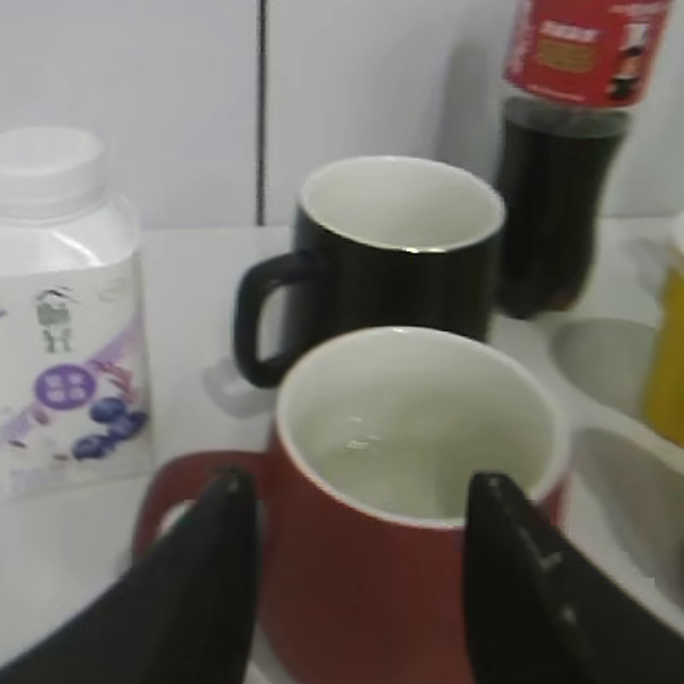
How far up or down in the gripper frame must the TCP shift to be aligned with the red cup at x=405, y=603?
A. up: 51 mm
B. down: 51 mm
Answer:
B
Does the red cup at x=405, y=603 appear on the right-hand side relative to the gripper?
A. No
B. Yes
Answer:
B
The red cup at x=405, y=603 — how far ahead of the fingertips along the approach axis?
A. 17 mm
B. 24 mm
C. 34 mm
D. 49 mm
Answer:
D
